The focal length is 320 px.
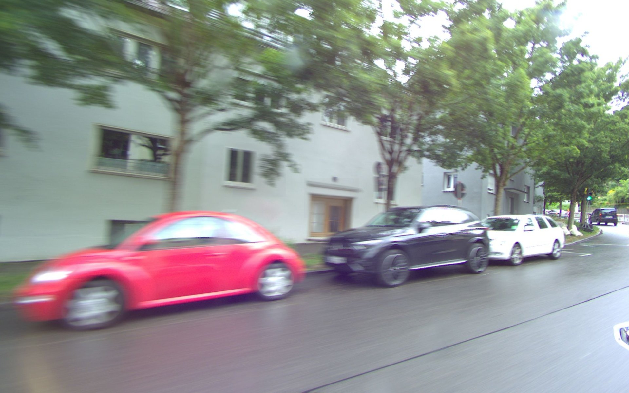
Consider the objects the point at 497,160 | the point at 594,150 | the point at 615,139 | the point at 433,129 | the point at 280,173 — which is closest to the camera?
the point at 280,173

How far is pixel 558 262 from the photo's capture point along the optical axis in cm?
929

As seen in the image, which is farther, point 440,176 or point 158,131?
point 440,176

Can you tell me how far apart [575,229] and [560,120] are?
11722 mm

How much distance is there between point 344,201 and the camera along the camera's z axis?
14.4m

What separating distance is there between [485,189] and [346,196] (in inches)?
430

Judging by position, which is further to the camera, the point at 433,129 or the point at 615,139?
the point at 615,139

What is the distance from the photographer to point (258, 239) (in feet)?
18.0

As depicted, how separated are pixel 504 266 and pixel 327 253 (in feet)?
17.9

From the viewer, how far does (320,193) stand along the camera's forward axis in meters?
14.0

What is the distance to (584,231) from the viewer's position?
828 inches

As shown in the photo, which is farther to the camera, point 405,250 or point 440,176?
point 440,176

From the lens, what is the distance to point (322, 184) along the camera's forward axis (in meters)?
13.9

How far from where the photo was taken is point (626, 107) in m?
18.0

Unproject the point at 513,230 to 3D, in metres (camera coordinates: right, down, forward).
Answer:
(5.83, 0.89, 9.55)

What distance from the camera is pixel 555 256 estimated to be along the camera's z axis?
1068cm

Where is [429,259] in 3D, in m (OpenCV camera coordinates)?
(2.51, 1.31, 7.18)

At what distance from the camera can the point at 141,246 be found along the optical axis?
176 inches

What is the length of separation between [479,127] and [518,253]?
439 cm

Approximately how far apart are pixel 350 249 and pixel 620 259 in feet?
30.1

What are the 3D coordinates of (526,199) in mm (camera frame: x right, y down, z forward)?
(16750, 75, 25703)

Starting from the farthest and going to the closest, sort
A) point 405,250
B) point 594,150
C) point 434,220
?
point 594,150, point 434,220, point 405,250

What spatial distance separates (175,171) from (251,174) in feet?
30.9
